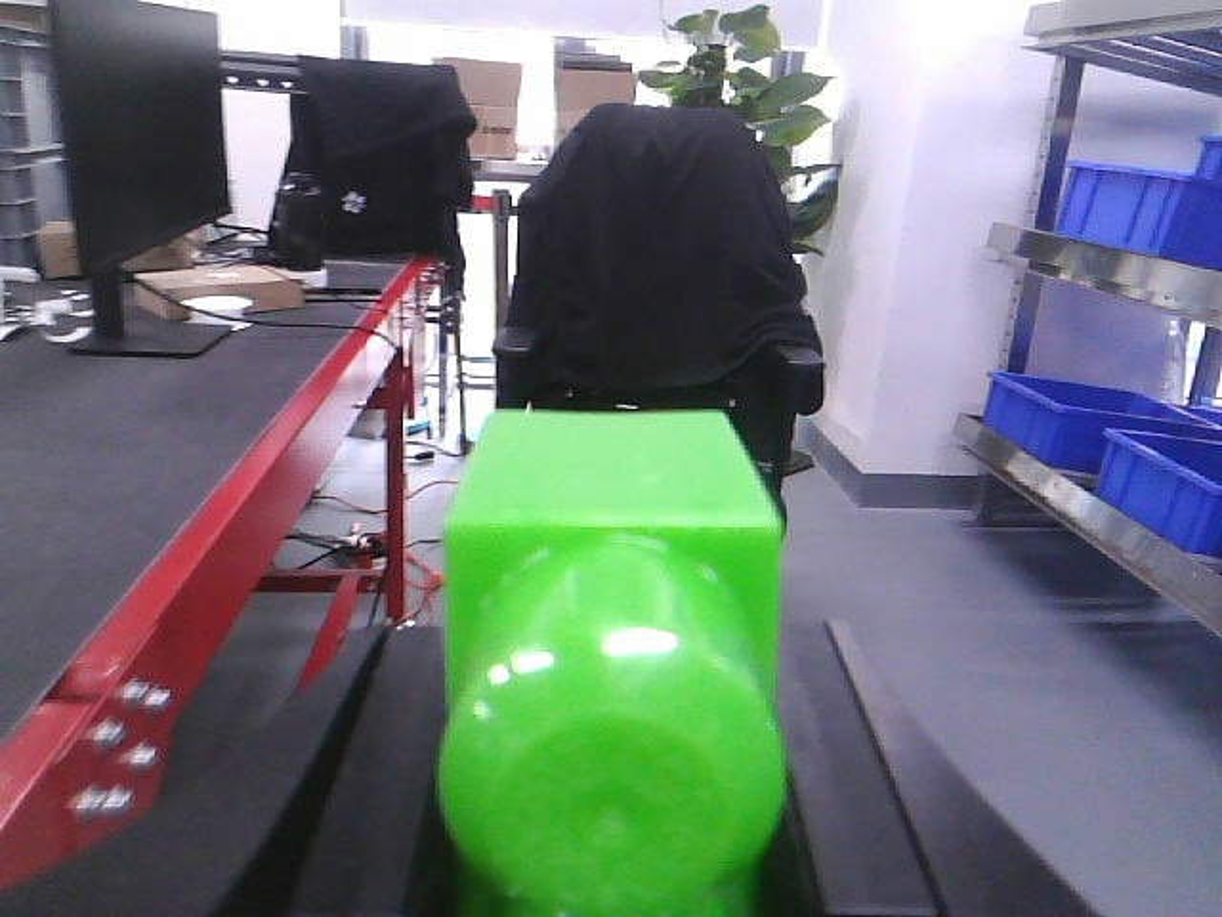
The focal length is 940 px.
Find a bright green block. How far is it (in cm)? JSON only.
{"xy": [613, 753], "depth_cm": 7.6}
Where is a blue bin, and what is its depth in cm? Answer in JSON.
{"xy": [1159, 478], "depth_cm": 195.4}
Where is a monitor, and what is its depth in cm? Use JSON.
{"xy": [138, 65], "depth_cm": 127.7}
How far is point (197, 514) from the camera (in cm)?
85.0
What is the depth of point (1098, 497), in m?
2.11
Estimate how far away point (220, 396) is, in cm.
116.8
